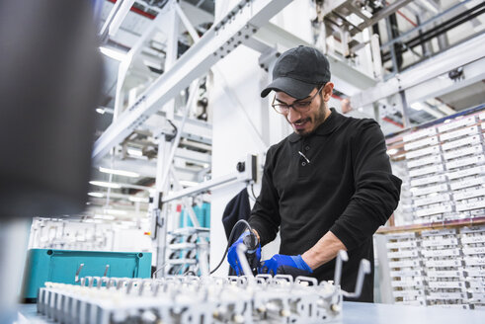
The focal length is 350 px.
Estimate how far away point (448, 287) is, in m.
1.929
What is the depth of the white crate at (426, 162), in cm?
210.7
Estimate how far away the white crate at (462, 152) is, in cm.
193.7
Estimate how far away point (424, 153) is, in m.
2.118
